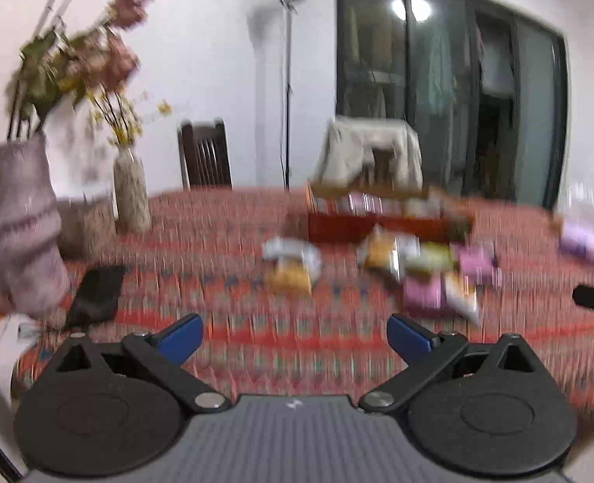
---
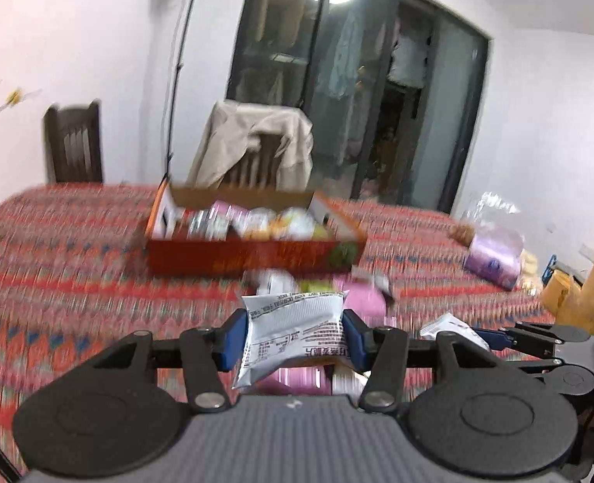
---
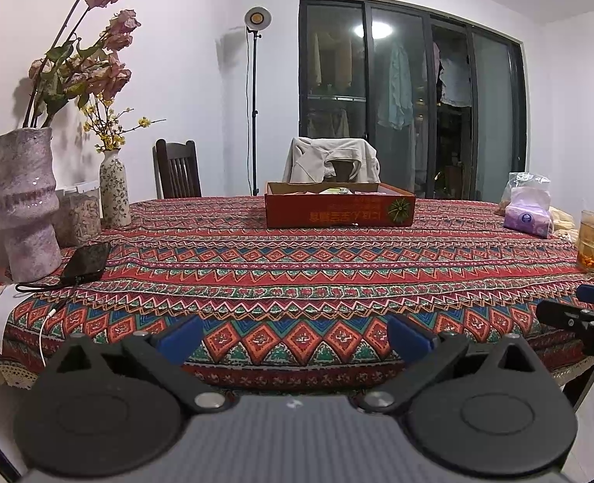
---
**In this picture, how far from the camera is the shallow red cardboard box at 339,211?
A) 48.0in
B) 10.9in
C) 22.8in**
C) 22.8in

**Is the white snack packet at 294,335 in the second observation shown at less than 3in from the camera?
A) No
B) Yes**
A) No

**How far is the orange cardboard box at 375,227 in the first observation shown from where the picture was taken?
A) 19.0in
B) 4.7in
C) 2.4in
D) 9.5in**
A) 19.0in

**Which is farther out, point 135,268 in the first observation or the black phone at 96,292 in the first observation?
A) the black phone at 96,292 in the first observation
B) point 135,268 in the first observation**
B) point 135,268 in the first observation

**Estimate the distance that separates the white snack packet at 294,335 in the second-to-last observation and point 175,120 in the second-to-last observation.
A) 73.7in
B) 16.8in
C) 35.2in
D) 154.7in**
A) 73.7in

